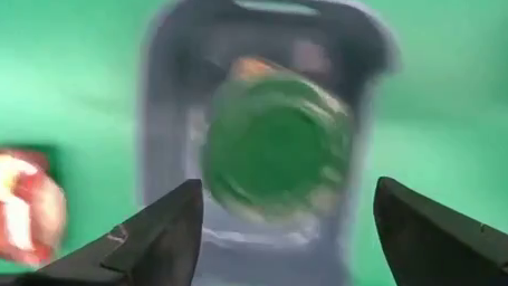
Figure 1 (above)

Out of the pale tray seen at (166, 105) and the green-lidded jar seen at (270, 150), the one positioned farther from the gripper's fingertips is the pale tray.
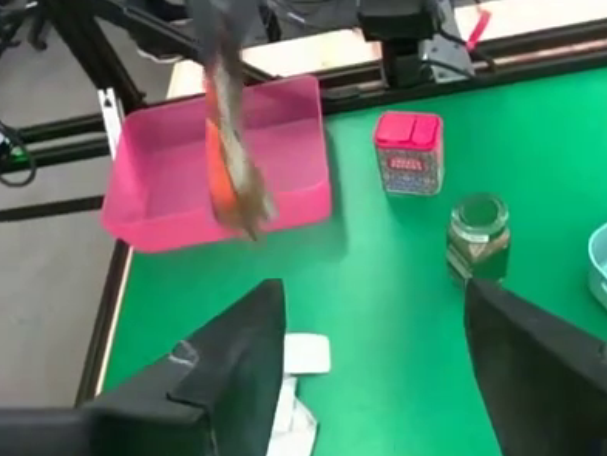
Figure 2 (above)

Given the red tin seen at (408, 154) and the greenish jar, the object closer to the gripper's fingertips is the greenish jar.
